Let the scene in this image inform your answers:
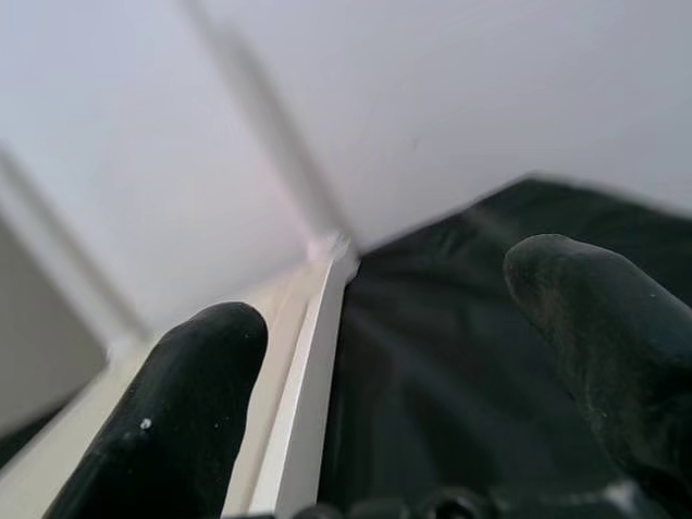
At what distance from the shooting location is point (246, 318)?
0.318 feet

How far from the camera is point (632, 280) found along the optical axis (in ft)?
0.24

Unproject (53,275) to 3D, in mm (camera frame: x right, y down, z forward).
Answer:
(-395, 22, 593)

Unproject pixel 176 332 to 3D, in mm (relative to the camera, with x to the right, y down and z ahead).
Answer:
(-33, 14, 87)

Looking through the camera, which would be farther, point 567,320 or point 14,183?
point 14,183

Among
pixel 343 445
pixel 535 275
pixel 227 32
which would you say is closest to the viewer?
pixel 535 275

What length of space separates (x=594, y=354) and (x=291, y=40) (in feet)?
1.68

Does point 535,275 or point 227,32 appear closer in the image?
point 535,275

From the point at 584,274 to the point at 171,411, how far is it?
0.239 feet

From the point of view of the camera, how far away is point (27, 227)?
0.57m

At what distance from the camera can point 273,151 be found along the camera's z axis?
21.29 inches

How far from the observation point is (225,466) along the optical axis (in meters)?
0.08

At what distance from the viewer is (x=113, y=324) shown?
0.61 m

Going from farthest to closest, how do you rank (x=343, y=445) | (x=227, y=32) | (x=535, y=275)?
(x=227, y=32) → (x=343, y=445) → (x=535, y=275)

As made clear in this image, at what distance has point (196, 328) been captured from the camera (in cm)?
8.7

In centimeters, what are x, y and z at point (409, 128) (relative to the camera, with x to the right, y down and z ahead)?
(7.5, -15.4, 52.0)

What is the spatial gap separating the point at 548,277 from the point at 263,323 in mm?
63

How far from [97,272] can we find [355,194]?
362 mm

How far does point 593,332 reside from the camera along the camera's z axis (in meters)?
0.07

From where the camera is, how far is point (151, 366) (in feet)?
0.25

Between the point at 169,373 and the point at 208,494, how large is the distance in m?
0.02

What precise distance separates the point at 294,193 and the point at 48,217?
31.8cm

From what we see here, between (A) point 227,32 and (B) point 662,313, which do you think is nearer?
(B) point 662,313
